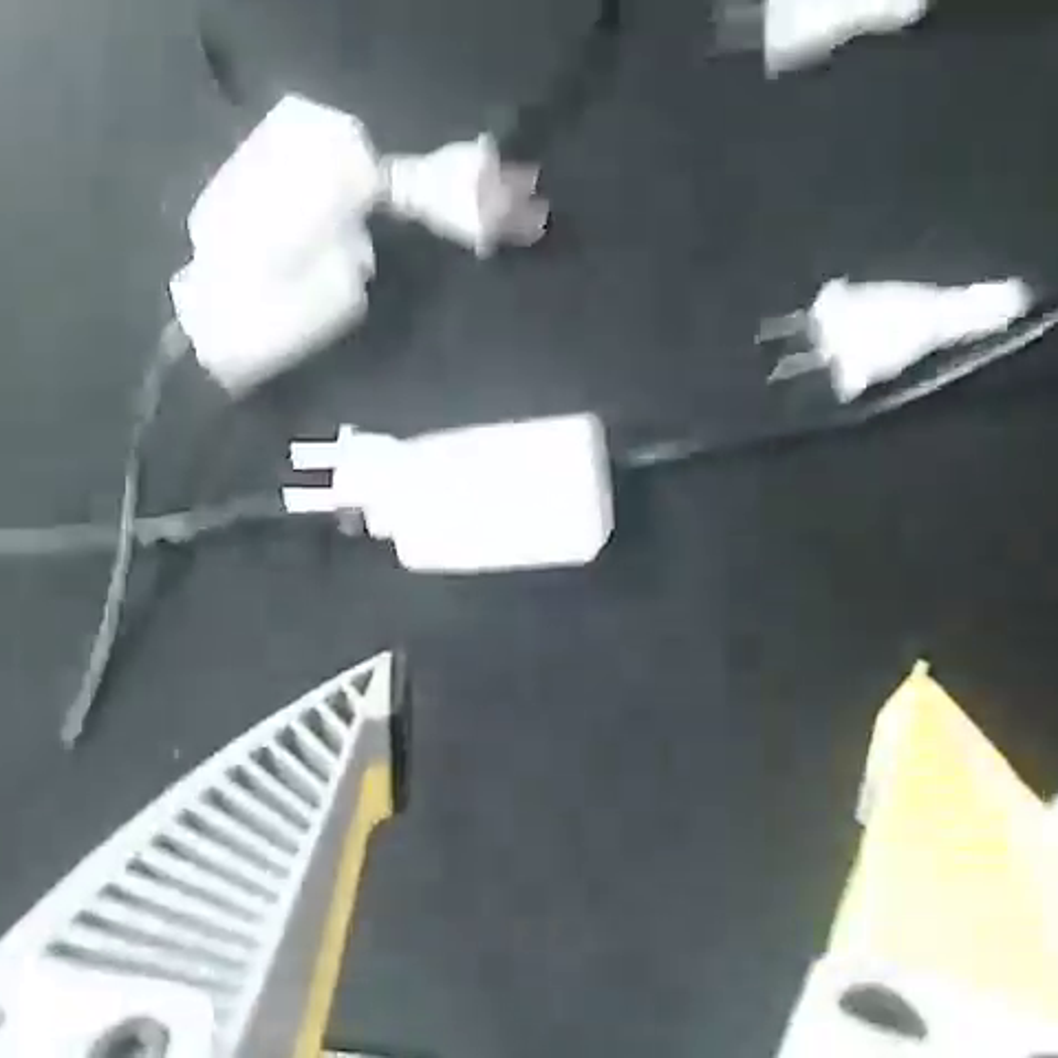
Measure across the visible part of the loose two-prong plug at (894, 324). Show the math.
Real size: about 2.3 cm
Edges: (875, 280), (914, 367)
Size in pixels = sqrt((914 - 875)^2 + (367 - 280)^2) = 95 px
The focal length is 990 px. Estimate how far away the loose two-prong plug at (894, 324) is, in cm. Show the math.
Distance from the camera = focal length * real size / size in pixels = 990 * 2.3 / 95 = 24.0 cm
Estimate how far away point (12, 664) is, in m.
0.263
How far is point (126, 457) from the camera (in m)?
0.272
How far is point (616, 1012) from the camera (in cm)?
19.9
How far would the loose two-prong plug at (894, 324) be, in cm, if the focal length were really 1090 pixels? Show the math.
Distance from the camera = focal length * real size / size in pixels = 1090 * 2.3 / 95 = 26.4 cm
